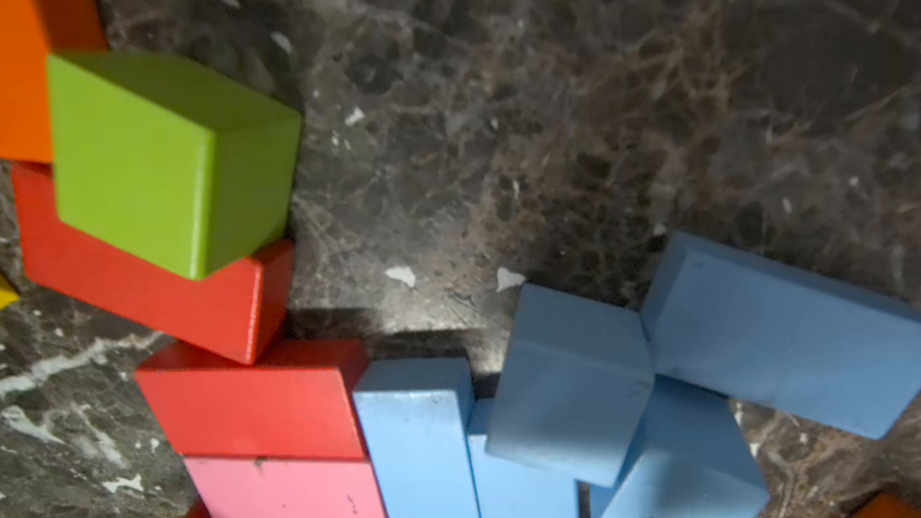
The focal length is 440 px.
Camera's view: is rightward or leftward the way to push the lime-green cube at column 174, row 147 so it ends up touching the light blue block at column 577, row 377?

Rightward.

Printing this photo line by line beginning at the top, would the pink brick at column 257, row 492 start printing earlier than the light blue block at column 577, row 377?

No.

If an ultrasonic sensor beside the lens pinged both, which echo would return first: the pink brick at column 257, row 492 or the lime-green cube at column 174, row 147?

The lime-green cube.

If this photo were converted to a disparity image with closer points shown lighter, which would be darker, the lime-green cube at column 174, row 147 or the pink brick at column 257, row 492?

The pink brick.

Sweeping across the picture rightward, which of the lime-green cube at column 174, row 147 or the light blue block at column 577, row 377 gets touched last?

The light blue block.

